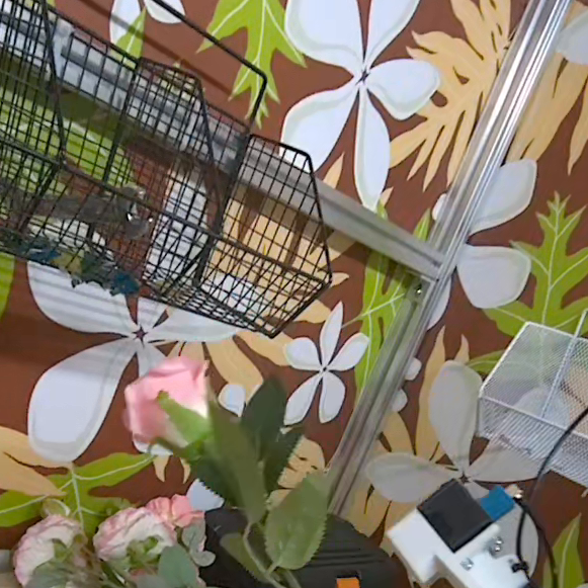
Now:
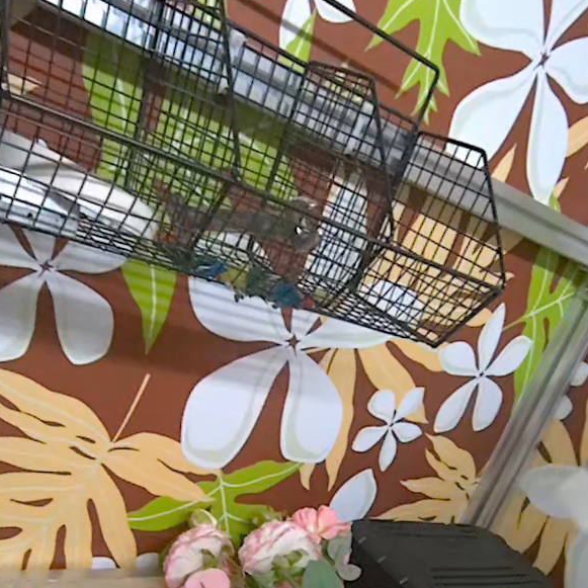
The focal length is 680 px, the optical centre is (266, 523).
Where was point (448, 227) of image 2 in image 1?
[284, 227]
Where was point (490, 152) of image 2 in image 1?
[317, 158]
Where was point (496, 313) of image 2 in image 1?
[334, 310]
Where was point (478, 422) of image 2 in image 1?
[324, 414]
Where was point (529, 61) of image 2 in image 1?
[351, 76]
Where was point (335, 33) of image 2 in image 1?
[165, 33]
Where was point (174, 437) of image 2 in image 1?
[20, 429]
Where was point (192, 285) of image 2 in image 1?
[31, 273]
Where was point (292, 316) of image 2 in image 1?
[138, 307]
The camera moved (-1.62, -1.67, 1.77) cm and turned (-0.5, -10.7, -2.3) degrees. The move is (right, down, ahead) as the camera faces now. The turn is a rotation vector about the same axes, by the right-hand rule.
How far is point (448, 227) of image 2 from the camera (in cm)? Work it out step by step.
Match in image 1: (284, 227)
Lens distortion: small, but non-square pixels can throw off triangulation
Depth by eye ≈ 62.5 cm
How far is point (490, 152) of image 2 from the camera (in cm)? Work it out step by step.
Match in image 1: (317, 158)
Lens distortion: small, but non-square pixels can throw off triangulation
Depth by eye ≈ 62.2 cm
